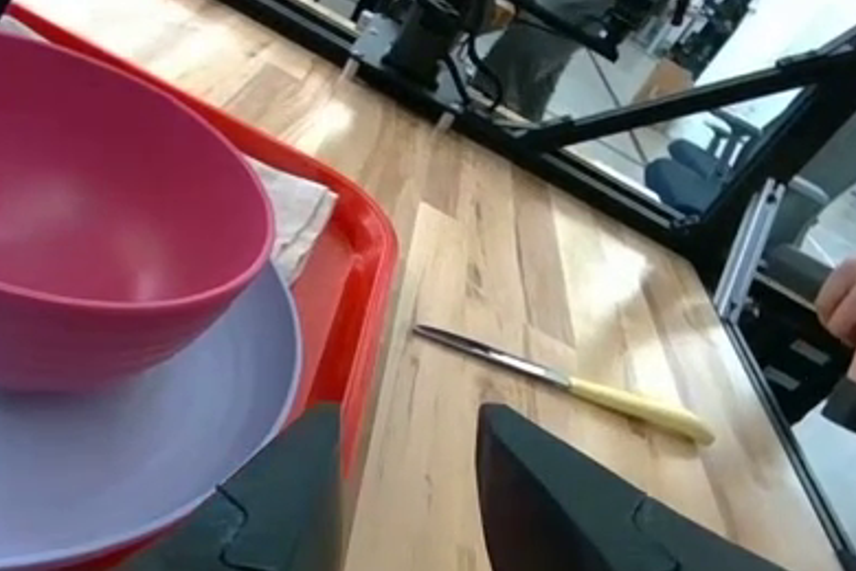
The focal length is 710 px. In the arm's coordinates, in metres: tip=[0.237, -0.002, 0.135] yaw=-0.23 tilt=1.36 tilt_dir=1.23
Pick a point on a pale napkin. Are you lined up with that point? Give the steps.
Pale napkin: pixel (301, 200)
Spot straight below the gripper: below the picture
Error right in the picture ≈ 0.009 m
Error up in the picture ≈ 0.336 m
Picture right, in the arm's axes = (cos(yaw), sin(yaw)) = (cos(-0.23), sin(-0.23)) = (0.974, -0.228)
Picture up, in the arm's axes = (-sin(yaw), cos(yaw)) = (0.228, 0.974)
Move = error right × picture right + error up × picture up = 0.009 × (0.974, -0.228) + 0.336 × (0.228, 0.974) = (0.085, 0.325) m
Target = tip + move = (0.237, -0.002) + (0.085, 0.325) = (0.322, 0.323) m
Length of the move = √(0.085² + 0.325²) = 0.336 m
Lined up (within 0.02 m)? 0.336 ≥ 0.02, so no
